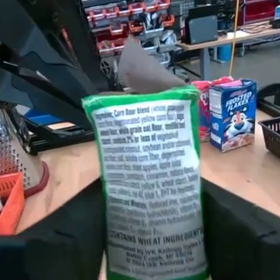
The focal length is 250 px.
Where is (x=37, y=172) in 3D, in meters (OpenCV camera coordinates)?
(-0.193, 0.061, 0.459)

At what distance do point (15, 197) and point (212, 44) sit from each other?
2113mm

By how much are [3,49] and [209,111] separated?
405 mm

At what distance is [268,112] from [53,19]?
578 millimetres

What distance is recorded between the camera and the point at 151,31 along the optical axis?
2075 millimetres

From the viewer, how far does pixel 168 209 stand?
78mm

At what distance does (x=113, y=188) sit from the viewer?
8.2 centimetres

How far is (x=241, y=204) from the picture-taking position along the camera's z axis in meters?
0.076

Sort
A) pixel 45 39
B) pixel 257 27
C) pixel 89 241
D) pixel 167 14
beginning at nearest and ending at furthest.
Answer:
pixel 89 241 < pixel 45 39 < pixel 167 14 < pixel 257 27

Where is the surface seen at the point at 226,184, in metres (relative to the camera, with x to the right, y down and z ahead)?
(0.136, 0.070, 0.406)

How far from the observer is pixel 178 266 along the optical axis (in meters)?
0.079

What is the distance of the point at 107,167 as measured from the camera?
0.083m

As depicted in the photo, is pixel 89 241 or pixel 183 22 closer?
pixel 89 241

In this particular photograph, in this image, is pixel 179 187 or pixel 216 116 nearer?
pixel 179 187

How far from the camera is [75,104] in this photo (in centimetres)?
12.6

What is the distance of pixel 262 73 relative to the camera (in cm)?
349.4

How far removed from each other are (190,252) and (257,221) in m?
0.025
